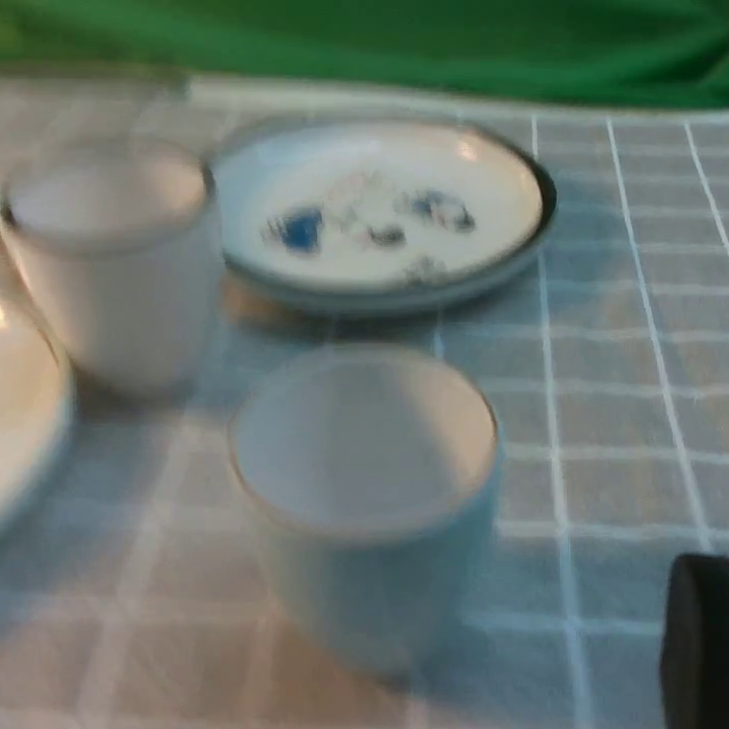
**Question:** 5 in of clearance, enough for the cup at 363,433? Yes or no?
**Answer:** Yes.

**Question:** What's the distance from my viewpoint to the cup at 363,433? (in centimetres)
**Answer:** Roughly 29.1 cm.

